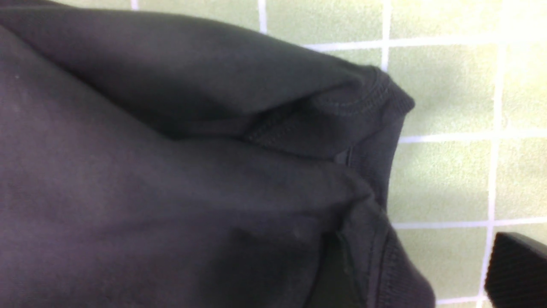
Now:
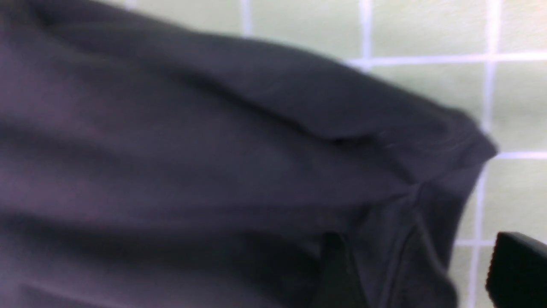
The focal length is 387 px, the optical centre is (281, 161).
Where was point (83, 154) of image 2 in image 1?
out of view
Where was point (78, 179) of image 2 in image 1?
out of view
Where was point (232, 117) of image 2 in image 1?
[112, 108]
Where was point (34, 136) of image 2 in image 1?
out of view
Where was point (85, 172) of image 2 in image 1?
out of view
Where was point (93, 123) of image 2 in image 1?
out of view
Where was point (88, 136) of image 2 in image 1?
out of view
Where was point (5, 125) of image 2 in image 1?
out of view
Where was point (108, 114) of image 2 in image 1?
out of view
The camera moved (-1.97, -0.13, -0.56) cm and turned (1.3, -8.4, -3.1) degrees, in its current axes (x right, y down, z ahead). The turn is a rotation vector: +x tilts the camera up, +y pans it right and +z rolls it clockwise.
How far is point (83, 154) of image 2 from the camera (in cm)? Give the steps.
Match in image 1: out of view, so can't triangulate
Depth ≈ 15.9 cm
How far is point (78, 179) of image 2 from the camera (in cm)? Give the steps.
Match in image 1: out of view, so can't triangulate
Depth ≈ 15.7 cm
